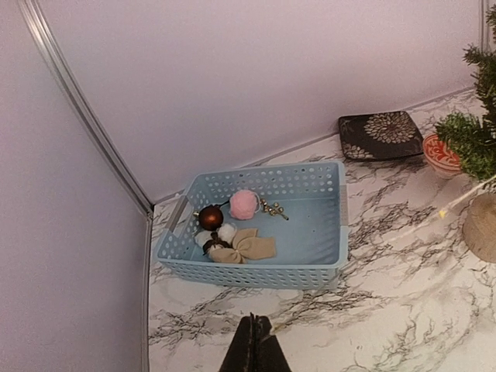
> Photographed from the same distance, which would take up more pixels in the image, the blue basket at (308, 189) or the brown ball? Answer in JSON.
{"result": "the blue basket"}
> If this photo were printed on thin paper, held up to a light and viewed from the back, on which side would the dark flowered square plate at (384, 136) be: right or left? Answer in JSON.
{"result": "left"}
